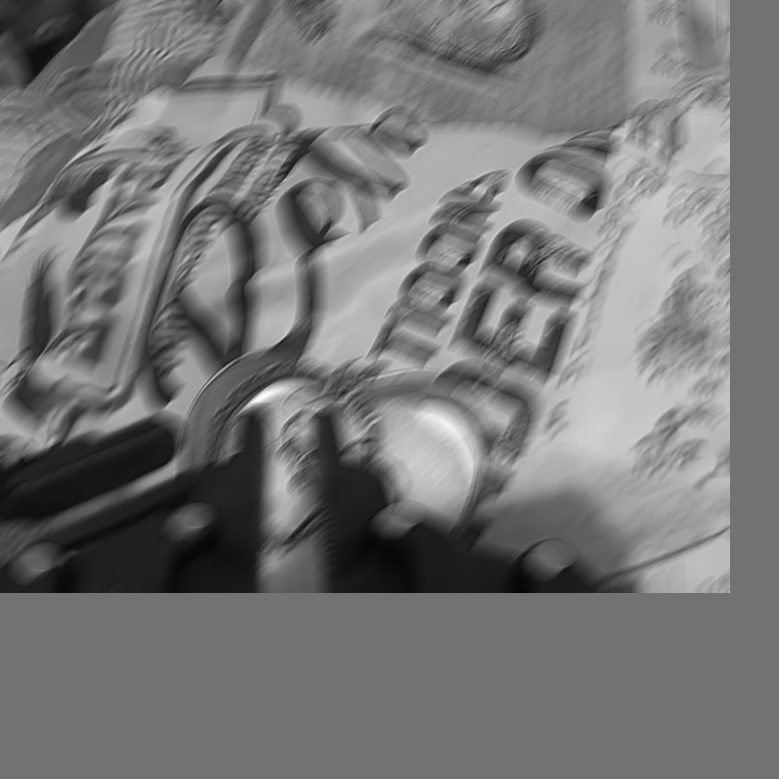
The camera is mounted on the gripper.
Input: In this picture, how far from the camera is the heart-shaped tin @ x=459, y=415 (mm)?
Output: Approximately 148 mm
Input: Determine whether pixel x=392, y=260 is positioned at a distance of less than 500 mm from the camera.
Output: Yes
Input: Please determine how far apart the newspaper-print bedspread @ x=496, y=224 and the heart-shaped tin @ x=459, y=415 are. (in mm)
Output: Approximately 92 mm
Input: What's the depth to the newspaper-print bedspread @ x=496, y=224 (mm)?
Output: Approximately 205 mm
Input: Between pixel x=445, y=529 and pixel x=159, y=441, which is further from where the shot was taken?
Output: Pixel x=159, y=441
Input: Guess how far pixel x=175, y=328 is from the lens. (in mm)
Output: Approximately 211 mm
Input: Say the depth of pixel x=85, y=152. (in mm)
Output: Approximately 282 mm
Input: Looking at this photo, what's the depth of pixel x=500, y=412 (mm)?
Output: Approximately 175 mm
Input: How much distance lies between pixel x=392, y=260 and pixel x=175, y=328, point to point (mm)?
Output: Approximately 102 mm
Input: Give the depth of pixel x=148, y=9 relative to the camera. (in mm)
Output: Approximately 755 mm
